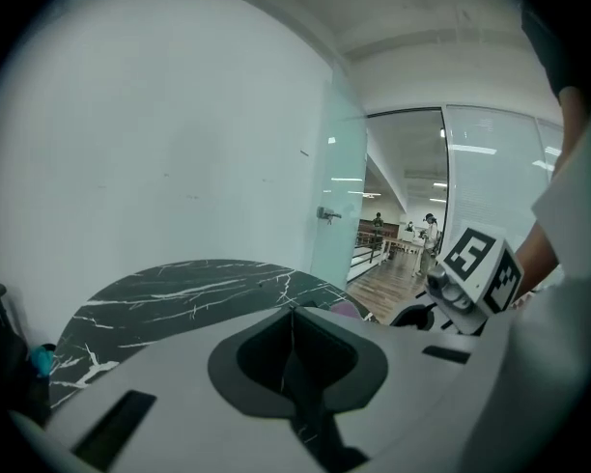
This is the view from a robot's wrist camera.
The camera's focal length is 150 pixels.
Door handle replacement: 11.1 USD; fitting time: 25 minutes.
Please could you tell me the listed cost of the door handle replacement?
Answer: 11.1 USD
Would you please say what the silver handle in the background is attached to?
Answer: The glass door
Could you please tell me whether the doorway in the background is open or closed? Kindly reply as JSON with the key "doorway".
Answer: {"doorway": "open"}
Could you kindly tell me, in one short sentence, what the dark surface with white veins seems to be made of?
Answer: It seems to be made of marble or a marble-look material.
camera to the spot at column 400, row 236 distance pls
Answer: 3916 millimeters
